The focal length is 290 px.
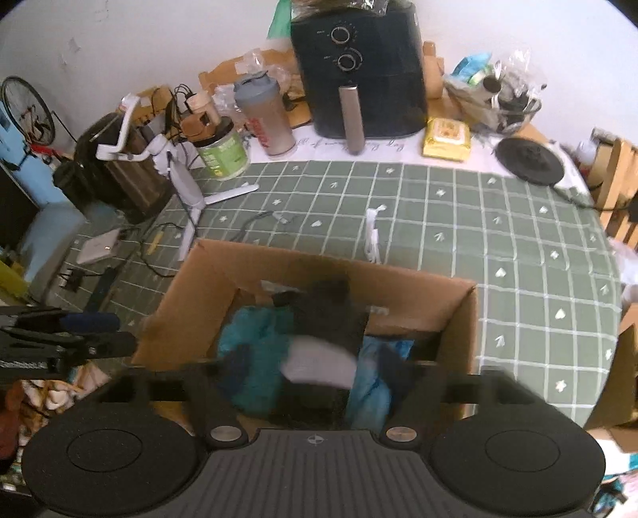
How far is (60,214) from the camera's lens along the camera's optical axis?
2129 mm

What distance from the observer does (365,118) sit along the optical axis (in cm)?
52.6

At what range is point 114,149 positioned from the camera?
366mm

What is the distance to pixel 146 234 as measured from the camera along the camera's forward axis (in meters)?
0.60

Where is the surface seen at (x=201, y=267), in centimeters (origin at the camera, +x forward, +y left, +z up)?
(29.3, 11.6, 1.1)

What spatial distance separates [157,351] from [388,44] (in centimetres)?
56.0

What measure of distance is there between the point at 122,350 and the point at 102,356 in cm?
1.8

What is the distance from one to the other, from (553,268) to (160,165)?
2.139 feet

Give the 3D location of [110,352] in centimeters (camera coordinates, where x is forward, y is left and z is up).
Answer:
(17.2, 14.4, -5.3)

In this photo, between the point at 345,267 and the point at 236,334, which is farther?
the point at 236,334

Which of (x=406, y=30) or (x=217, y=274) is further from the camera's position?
(x=406, y=30)

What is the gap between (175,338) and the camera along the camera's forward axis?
0.27 m

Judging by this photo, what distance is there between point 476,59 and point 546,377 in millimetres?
561

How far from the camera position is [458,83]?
16.12 inches

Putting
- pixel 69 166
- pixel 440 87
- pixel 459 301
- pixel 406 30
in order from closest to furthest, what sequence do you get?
pixel 459 301
pixel 406 30
pixel 69 166
pixel 440 87

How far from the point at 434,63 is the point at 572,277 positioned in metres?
0.61

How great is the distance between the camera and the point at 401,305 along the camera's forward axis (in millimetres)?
247

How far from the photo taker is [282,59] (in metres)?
0.73

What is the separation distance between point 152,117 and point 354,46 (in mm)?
1151

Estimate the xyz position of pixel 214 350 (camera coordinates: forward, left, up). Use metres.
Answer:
(0.315, 0.111, -0.081)

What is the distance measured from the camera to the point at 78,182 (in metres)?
0.53

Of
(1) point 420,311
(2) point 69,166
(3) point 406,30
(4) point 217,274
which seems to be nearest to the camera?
(1) point 420,311

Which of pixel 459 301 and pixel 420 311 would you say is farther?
pixel 420 311
